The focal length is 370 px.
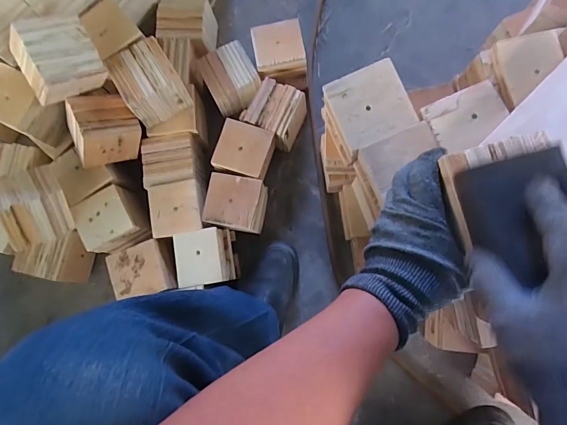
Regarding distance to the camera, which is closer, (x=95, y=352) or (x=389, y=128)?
(x=95, y=352)

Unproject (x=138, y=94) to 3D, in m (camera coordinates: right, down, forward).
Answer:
(-0.231, -0.188, 0.589)

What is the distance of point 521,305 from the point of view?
0.795ft

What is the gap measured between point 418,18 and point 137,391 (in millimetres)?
843

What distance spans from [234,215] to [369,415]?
42.6 centimetres

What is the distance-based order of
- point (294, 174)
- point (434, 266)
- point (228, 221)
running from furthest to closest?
1. point (294, 174)
2. point (228, 221)
3. point (434, 266)

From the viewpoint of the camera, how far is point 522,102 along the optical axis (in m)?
0.428

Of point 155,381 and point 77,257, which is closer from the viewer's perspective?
point 155,381

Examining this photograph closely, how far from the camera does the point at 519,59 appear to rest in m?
0.447

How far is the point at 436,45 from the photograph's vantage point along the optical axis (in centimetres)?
75.1

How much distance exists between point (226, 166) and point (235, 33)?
0.355 metres

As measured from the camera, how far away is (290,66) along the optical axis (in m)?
0.677

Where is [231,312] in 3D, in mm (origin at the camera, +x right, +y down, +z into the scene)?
(-65, 126, 462)

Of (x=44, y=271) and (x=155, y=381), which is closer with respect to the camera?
(x=155, y=381)

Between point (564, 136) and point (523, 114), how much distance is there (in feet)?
0.159

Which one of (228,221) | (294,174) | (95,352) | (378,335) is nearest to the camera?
(95,352)

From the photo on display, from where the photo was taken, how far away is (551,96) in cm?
41.8

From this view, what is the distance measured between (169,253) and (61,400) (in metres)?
0.465

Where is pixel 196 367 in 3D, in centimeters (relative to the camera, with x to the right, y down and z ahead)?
(-6.6, 11.9, 28.2)

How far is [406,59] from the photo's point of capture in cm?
74.7

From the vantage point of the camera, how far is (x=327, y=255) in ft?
2.300

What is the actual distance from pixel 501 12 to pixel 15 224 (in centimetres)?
99.0

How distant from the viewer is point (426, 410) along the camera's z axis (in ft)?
2.120
